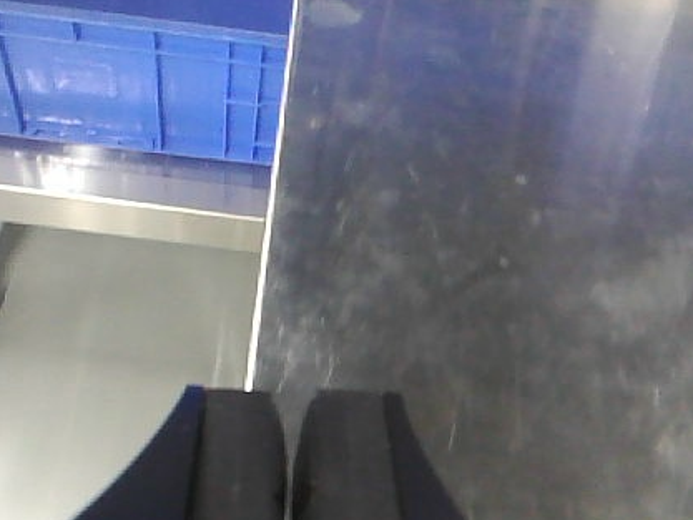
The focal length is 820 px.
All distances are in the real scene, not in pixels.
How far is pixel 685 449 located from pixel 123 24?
0.57m

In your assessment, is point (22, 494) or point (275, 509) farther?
point (22, 494)

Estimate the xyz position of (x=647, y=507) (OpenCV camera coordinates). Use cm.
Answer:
(9.0, 7.4, 25.8)

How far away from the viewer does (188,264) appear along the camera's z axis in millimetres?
1291

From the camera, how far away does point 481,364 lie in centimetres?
27.8

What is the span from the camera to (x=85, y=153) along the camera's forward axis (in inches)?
32.38

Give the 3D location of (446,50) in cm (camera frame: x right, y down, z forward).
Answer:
(4.3, -9.1, 36.6)

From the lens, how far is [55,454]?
3.574 feet

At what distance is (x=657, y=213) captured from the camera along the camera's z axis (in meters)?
0.33

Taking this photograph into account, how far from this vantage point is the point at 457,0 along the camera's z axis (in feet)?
1.27

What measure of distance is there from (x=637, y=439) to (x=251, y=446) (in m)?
0.20

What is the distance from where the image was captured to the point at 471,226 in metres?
0.31

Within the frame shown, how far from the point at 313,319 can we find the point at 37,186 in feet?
1.95

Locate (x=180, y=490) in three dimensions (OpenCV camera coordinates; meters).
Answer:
(-0.019, 0.026, 0.092)

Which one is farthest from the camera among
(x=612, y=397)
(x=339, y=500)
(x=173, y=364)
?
(x=173, y=364)

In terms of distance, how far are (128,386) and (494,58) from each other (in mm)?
921

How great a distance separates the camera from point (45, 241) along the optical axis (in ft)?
4.18

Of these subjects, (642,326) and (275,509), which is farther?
(642,326)

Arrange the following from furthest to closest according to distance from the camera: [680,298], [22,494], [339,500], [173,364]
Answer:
[173,364], [22,494], [680,298], [339,500]

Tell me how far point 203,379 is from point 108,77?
0.55 metres

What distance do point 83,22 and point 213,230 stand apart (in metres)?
0.24

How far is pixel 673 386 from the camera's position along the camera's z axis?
28.4cm

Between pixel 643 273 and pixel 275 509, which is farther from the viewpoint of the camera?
pixel 643 273
